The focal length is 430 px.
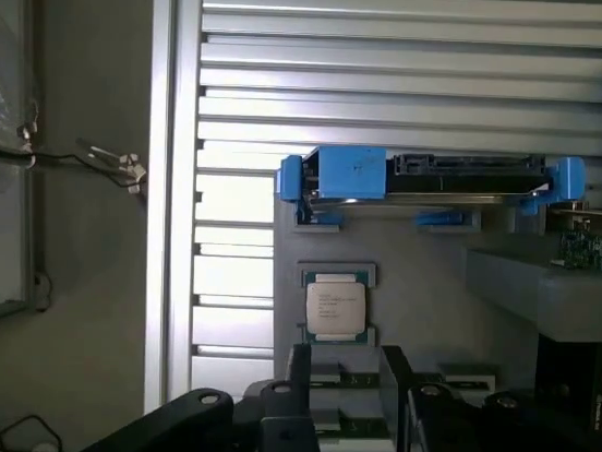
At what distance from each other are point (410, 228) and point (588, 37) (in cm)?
19.5

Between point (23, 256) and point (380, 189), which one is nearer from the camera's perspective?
point (380, 189)

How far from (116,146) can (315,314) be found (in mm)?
989

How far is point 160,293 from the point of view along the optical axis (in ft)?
1.088

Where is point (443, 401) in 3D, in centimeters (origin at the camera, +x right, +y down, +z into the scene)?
(3.5, 4.4, 10.5)

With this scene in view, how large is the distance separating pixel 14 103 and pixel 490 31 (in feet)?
3.624

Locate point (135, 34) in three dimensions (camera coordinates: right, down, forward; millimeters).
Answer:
(-422, -489, 1112)

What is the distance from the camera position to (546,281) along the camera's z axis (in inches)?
7.47

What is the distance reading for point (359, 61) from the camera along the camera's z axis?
0.325 metres

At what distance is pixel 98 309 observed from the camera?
3.816 feet

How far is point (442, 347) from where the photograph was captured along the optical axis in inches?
12.52

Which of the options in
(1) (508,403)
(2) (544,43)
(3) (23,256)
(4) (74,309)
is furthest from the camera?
(4) (74,309)

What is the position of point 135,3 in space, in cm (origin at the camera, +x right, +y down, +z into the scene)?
(-42.1, -56.6, 111.0)

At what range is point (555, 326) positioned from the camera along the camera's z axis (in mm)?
183

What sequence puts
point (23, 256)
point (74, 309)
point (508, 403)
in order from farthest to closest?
point (74, 309) → point (23, 256) → point (508, 403)

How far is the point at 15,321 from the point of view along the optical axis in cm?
118.2

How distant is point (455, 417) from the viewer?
97 mm

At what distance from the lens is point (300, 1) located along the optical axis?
32.6 centimetres

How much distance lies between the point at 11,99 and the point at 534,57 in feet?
3.723

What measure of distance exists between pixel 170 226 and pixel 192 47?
13.7 cm

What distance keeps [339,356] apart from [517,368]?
134 millimetres

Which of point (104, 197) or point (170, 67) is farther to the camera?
point (104, 197)
